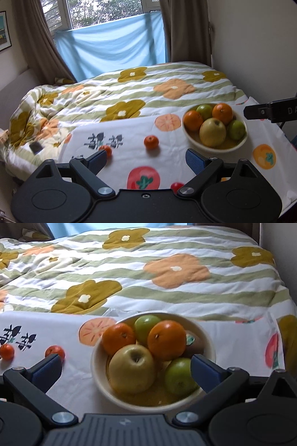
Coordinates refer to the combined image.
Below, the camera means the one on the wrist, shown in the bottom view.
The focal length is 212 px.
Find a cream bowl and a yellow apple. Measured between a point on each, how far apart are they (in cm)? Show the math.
Cream bowl: pixel (101, 381), depth ≈ 31.2 cm
Yellow apple: pixel (132, 368), depth ≈ 28.4 cm
Gap in the image plane ≈ 5.5 cm
Depth gap = 31.2 − 28.4 = 2.8 cm
Distance = √(gap in the image plane² + depth gap²) = √(5.5² + 2.8²) = 6.2 cm
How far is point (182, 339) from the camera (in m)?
0.30
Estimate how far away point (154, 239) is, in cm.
116.4
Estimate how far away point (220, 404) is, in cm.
6.4
